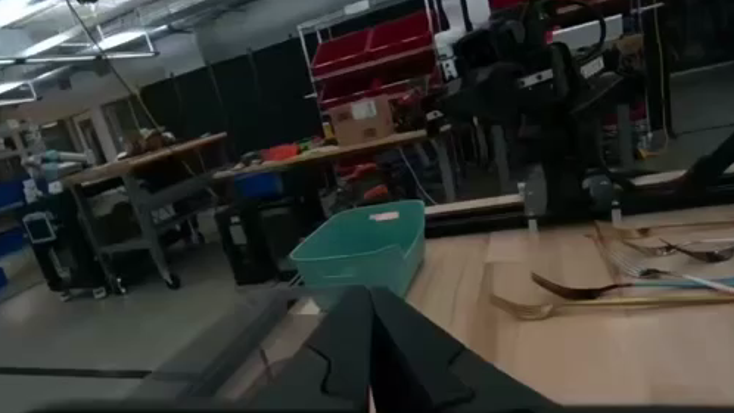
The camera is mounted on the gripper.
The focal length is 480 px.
How far from the camera would you say pixel column 204, row 42 is?
1. 57 cm
2. 121 cm
3. 546 cm
4. 257 cm
Answer: 3
If I'm looking through this camera, how far away is pixel column 0, row 204?
1. 1469 cm
2. 282 cm
3. 847 cm
4. 489 cm
Answer: 4
depth of pixel column 285, row 133
1. 432 cm
2. 654 cm
Answer: 1
Measured from the camera, is pixel column 14, row 24 farther than pixel column 243, row 192?
1. No
2. Yes
Answer: 2
Which of pixel column 534, row 89 and pixel column 282, row 112 is the camera farther from?
1. pixel column 534, row 89
2. pixel column 282, row 112
Answer: 2
